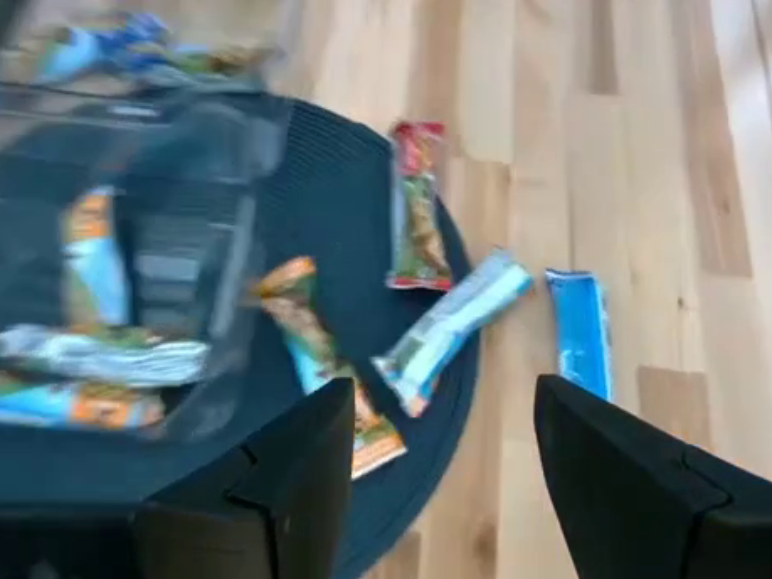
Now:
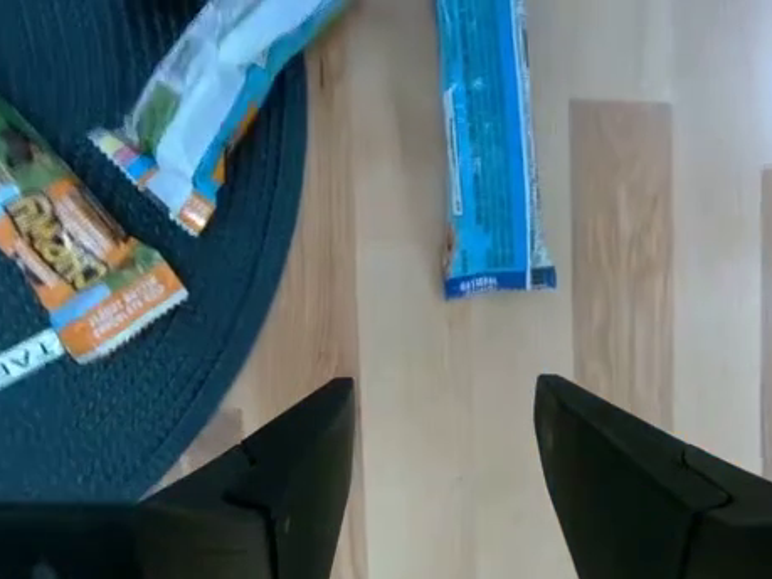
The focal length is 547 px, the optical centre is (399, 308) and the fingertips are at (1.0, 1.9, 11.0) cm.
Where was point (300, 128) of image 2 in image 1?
[475, 367]
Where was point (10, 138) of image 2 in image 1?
[336, 356]
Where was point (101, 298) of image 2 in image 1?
[363, 444]
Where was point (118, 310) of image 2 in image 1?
[369, 452]
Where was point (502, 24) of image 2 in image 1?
[594, 322]
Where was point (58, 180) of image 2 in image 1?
[354, 379]
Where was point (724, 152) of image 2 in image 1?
[747, 408]
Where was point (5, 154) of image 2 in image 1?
[334, 362]
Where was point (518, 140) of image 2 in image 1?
[604, 386]
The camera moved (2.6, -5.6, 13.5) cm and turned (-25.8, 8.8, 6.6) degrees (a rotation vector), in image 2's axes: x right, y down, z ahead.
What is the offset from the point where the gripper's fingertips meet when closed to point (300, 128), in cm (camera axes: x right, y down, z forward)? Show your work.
Match in image 1: (475, 367)
Lens distortion: small
Without the rotation = (475, 367) rotated by (25.8, -8.8, -6.6) degrees = (383, 109)
Disparity in x = 383 − 300 = 83 px
Pixels from centre = 383 − 399 = -16 px
Depth = (focal length × move right − pixels from centre × move ahead) ÷ disparity = (547 × 2.6 − (-16) × 13.5) ÷ 83 = (1422.2 − (-216)) ÷ 83 = 1638.2 ÷ 83 = 19.7 cm
Right of the camera = (x − centre x) × depth ÷ focal length = (300 − 399) × 19.7 ÷ 547 = -3.6 cm
Down from the camera = (y − centre y) × depth ÷ focal length = (128 − 308) × 19.7 ÷ 547 = -6.5 cm
From the fingertips = (right, down, depth) − fingertips = (-3.6, -6.5, 19.7) − (1.0, 1.9, 11.0) = (-4.6, -8.4, 8.7) cm
Between the fingers? no
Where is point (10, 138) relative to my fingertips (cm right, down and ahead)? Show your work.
Match in image 1: (336, 356)
Lens distortion: small
Without the rotation = (336, 356) rotated by (25.8, -8.8, -6.6) degrees = (232, 111)
Disparity in x = 232 − 10 = 222 px
Pixels from centre = 232 − 399 = -167 px
Depth = (focal length × move right − pixels from centre × move ahead) ÷ disparity = (547 × 2.6 − (-167) × 13.5) ÷ 222 = (1422.2 − (-2254.5)) ÷ 222 = 3676.7 ÷ 222 = 16.6 cm
Right of the camera ≈ -12.0 cm
Down from the camera ≈ -5.2 cm
From the fingertips = (right, down, depth) − fingertips = (-12.0, -5.2, 16.6) − (1.0, 1.9, 11.0) = (-13.0, -7.1, 5.6) cm
Between the fingers? no
